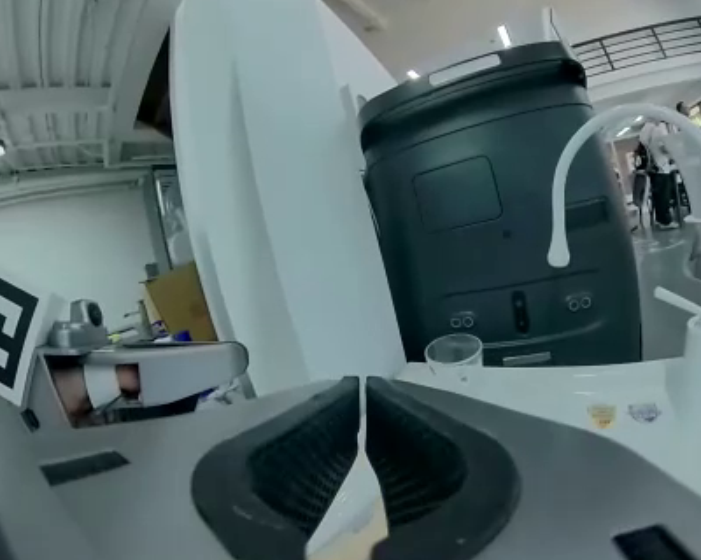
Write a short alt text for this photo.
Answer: Gripper facing a white table indoors
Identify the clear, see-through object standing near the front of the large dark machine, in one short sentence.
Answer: It is a transparent cup.
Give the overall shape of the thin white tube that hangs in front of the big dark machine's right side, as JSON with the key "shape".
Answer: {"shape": "curved arch"}
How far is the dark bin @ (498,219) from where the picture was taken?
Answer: 43.6 cm
